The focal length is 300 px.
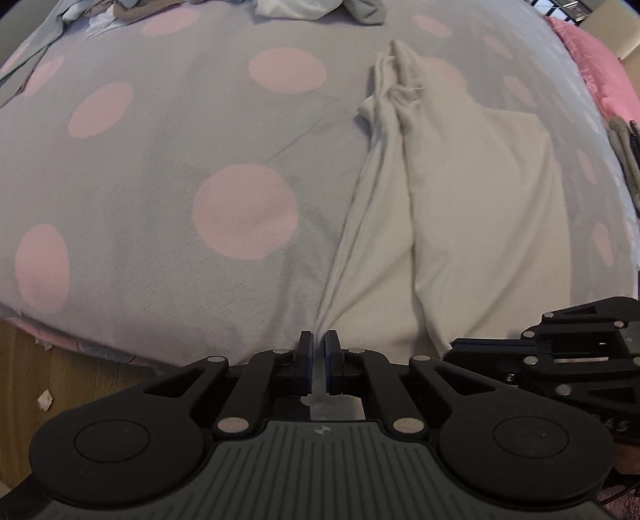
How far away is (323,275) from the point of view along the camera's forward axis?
0.19 m

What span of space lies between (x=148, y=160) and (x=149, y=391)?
18.1 cm

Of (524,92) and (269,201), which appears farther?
(524,92)

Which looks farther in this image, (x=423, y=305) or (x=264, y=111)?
(x=264, y=111)

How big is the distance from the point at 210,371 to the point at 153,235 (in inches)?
5.09

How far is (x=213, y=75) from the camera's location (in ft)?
0.70

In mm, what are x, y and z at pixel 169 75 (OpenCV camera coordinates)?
(-141, -176, 205)

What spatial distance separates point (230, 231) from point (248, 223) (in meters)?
0.01

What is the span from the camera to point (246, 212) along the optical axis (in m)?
0.19

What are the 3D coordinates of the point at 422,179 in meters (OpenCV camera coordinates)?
(0.073, -0.065, 0.205)

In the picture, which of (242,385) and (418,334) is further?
(418,334)

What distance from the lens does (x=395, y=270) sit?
0.18 m

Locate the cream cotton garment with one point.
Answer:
(472, 208)

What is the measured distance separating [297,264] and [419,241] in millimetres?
80

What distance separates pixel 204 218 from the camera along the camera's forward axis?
0.18 metres

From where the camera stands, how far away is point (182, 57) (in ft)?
0.70

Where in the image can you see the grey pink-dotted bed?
(168, 168)

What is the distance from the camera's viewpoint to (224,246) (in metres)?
0.18

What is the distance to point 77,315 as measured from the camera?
0.500 feet
